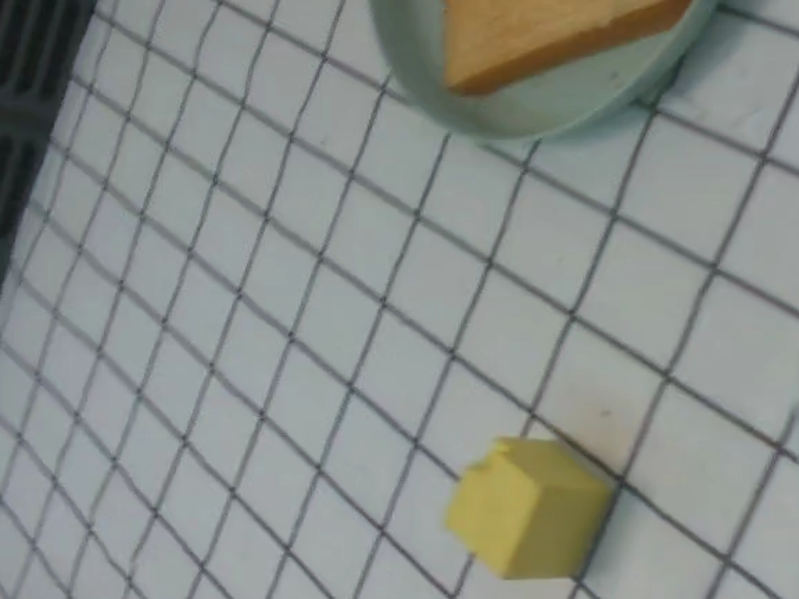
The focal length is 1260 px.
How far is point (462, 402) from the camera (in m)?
0.482
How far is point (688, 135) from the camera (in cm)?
42.2
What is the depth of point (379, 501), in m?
0.508
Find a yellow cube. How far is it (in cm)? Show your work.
Pixel: (527, 505)
Endpoints: (474, 464), (586, 558)
Apparent span = √((586 − 474)² + (558 − 464)²) = 146 px
True span ≈ 5.0 cm
Depth = focal length × true span / apparent span = 1260 × 5.0 / 146 = 43.2 cm
